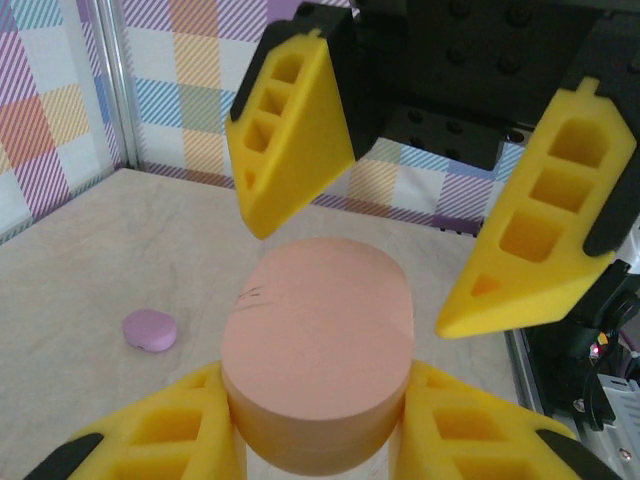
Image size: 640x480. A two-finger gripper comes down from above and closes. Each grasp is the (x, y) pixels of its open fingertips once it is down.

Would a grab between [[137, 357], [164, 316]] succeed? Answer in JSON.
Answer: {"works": true}

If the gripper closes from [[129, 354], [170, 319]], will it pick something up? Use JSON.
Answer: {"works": true}

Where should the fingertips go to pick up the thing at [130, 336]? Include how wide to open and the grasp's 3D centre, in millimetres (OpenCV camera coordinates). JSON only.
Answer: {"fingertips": [[131, 367], [168, 308]], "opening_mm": 88, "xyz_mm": [-184, 107, 443]}

